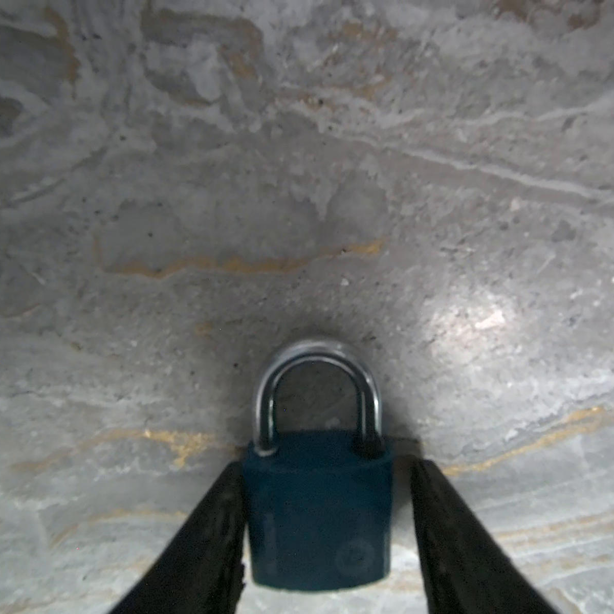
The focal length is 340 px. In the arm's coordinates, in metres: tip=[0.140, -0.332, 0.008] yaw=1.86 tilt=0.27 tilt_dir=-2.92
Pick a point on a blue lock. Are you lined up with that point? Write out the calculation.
Blue lock: at (321, 510)
Where the gripper would land: (329, 486)
Offset right in the picture ≈ -0.002 m
Offset up in the picture ≈ 0.002 m
Picture right, in the arm's axes = (cos(yaw), sin(yaw)) = (cos(1.86), sin(1.86)) = (-0.285, 0.958)
Picture up, in the arm's axes = (-sin(yaw), cos(yaw)) = (-0.958, -0.285)
Move = offset right × picture right + offset up × picture up = -0.002 × (-0.285, 0.958) + 0.002 × (-0.958, -0.285) = (-0.001, -0.002) m
New position = tip + move = (0.140, -0.332) + (-0.001, -0.002) = (0.139, -0.334) m
Distance to move = √((-0.001)² + (-0.002)²) = 0.002 m
Lined up (within 0.02 m)? 0.002 < 0.02, so yes
